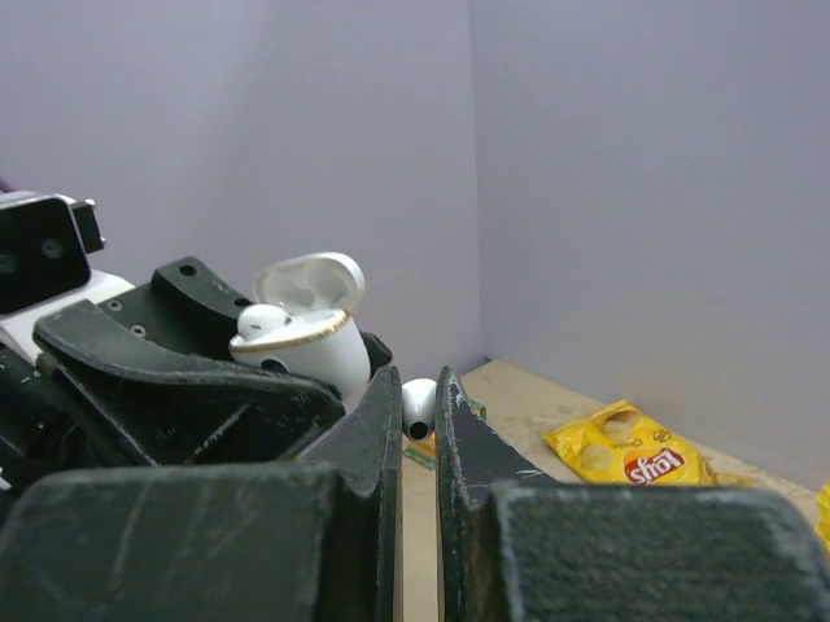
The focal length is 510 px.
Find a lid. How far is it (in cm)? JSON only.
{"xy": [315, 281], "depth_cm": 17.9}
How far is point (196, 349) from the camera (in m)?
0.222
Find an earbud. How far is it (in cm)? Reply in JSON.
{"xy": [419, 391], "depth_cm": 12.7}
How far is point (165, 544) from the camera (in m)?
0.031
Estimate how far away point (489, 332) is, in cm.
106.9
